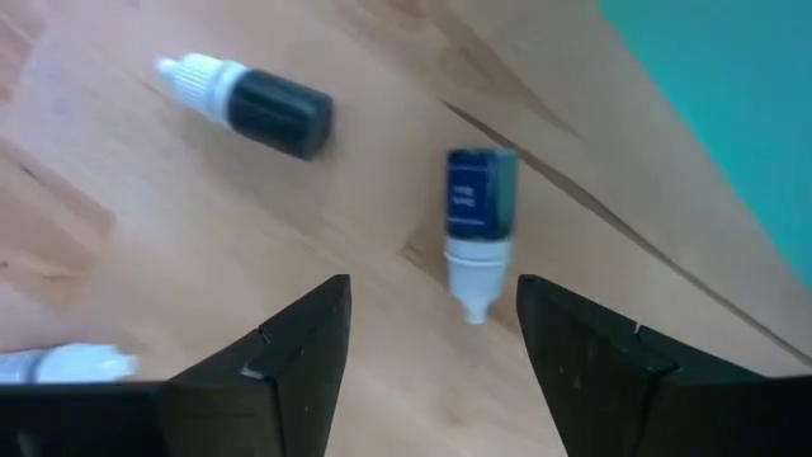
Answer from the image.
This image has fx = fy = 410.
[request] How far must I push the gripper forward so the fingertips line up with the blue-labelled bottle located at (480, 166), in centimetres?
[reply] 0.6 cm
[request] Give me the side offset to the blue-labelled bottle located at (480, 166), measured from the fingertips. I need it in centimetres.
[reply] 0.8 cm to the right
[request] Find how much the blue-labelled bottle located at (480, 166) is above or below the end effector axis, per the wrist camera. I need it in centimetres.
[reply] 3.4 cm up
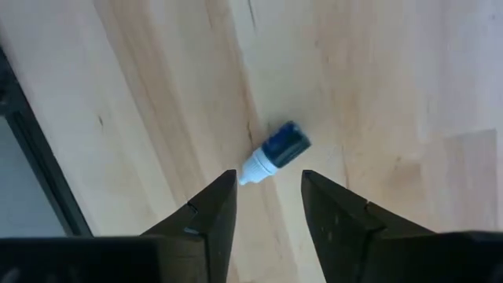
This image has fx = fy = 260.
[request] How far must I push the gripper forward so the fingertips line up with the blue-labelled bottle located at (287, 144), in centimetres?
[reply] 4.2 cm
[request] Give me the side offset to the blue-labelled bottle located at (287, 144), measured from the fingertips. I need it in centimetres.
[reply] 1.0 cm to the right
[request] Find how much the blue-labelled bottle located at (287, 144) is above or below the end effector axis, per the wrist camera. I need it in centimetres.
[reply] 0.2 cm up
